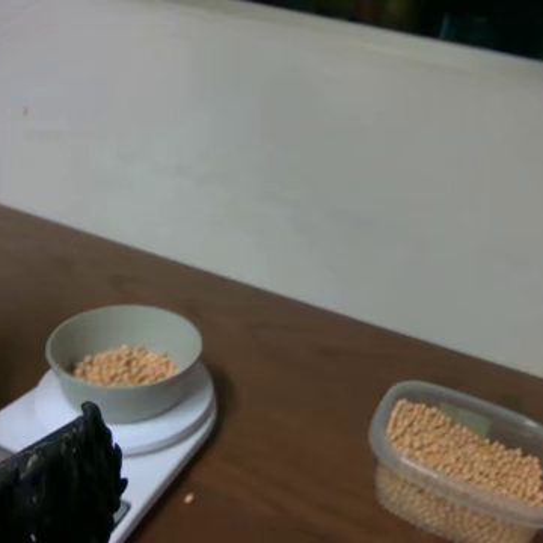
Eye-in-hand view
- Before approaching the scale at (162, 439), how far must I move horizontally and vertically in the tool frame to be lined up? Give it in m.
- Left 0.14 m, down 0.21 m.
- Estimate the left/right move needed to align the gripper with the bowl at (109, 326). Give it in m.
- Left 0.21 m.
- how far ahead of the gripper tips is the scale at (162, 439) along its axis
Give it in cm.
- About 22 cm.
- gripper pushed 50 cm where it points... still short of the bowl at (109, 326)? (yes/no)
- No.
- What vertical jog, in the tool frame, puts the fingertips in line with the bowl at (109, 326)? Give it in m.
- Down 0.16 m.
